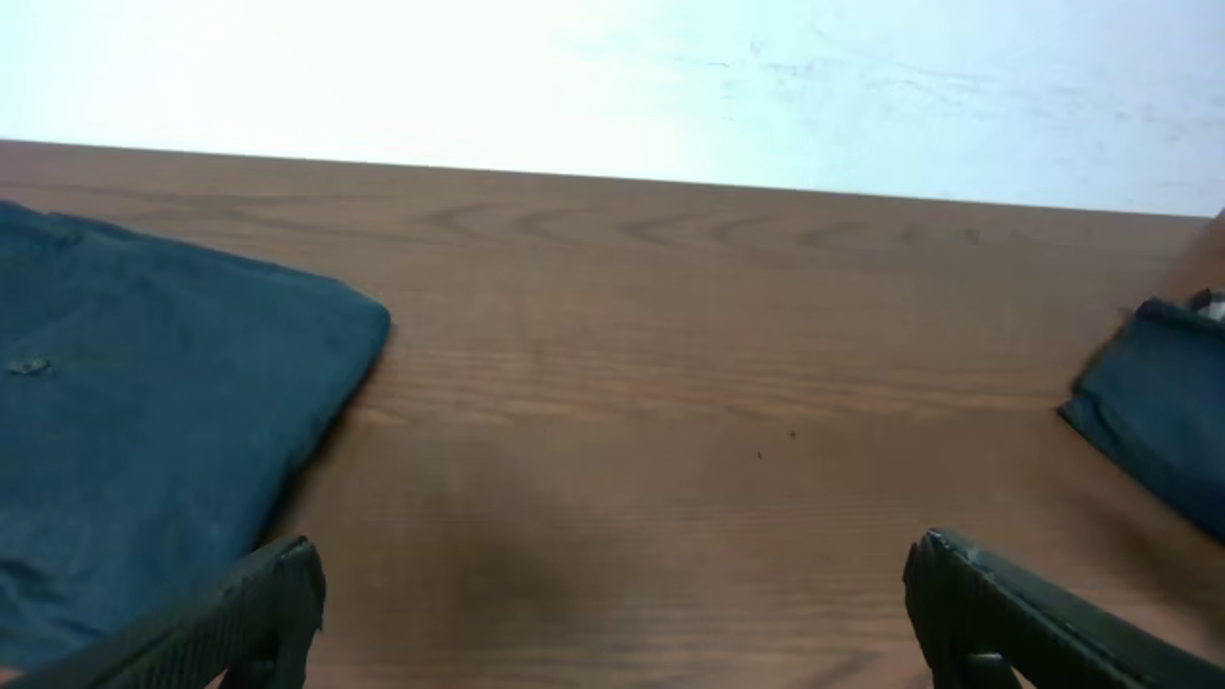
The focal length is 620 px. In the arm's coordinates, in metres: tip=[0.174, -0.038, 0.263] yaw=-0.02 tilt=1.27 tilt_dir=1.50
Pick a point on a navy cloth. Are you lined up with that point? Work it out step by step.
Navy cloth: pixel (188, 353)
Where the gripper would land if lowered straight down: below the picture
Gap right in the picture ≈ -0.220 m
Gap up in the picture ≈ 0.212 m
Picture right, in the arm's axes = (cos(yaw), sin(yaw)) = (cos(-0.02), sin(-0.02)) = (1.000, -0.020)
Picture up, in the arm's axes = (-sin(yaw), cos(yaw)) = (0.020, 1.000)
Move = gap right × picture right + gap up × picture up = -0.220 × (1.000, -0.020) + 0.212 × (0.020, 1.000) = (-0.216, 0.216) m
Goal = tip + move = (0.174, -0.038) + (-0.216, 0.216) = (-0.042, 0.178) m
Distance to move = √((-0.216)² + 0.216²) = 0.305 m
Lined up (within 0.02 m)? 0.305 ≥ 0.02, so no
